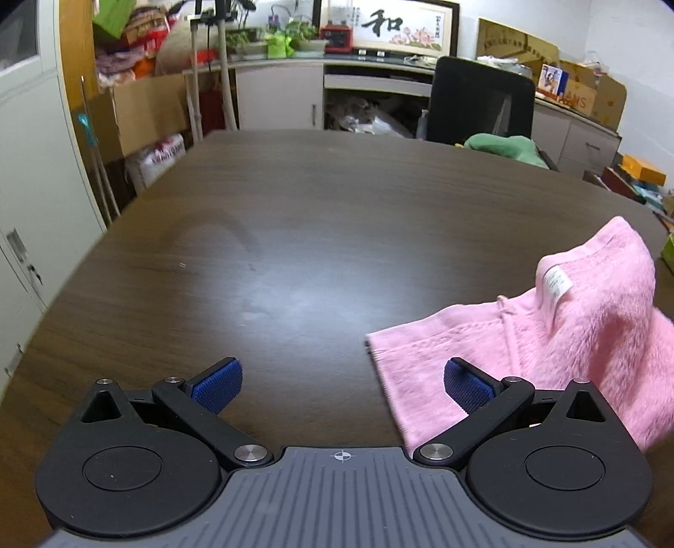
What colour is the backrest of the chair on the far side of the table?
The chair's backrest is black.
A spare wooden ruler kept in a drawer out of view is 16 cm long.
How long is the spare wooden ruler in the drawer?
The spare wooden ruler is 16 cm long.
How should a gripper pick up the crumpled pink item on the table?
Pinch a raised fold and lift
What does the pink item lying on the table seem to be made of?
Soft, fluffy fabric
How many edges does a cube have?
Twelve edges
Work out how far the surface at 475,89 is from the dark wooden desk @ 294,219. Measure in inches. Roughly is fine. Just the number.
46
